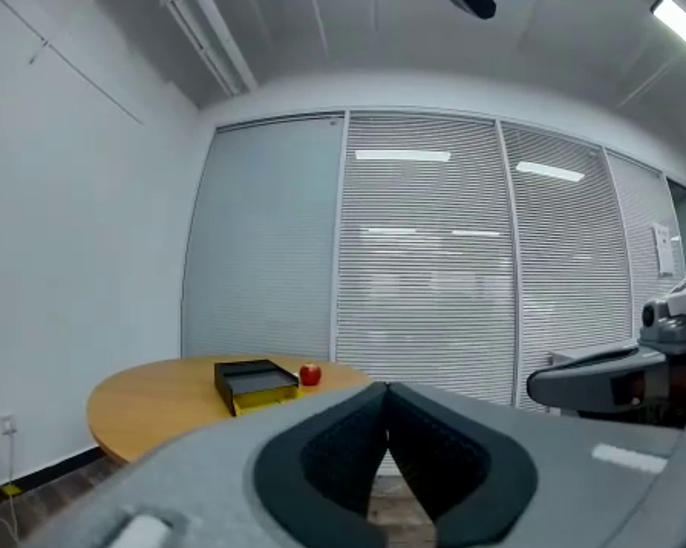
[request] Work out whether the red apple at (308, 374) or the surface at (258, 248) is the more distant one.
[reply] the surface at (258, 248)
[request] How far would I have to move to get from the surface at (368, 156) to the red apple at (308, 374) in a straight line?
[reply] approximately 1.37m
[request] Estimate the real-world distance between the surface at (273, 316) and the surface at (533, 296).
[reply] approximately 1.66m
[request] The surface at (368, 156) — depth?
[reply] approximately 1.48m
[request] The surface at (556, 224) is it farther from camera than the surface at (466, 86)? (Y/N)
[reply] N
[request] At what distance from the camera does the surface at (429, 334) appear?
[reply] approximately 1.25m
